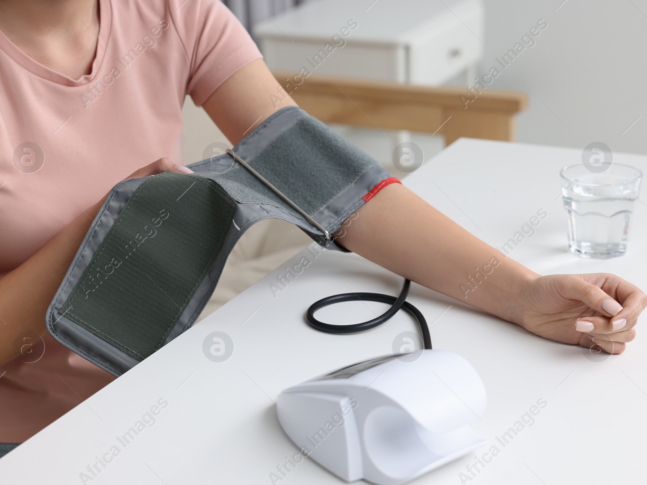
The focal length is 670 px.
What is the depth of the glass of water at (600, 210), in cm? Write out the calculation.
Edge pixels: (610, 164), (610, 257)
Real size ≈ 10.3 cm
Size in the image = 257 - 164 = 93 px
Depth = focal length * real size / size in the image = 670 * 10.3 / 93 = 74.2 cm
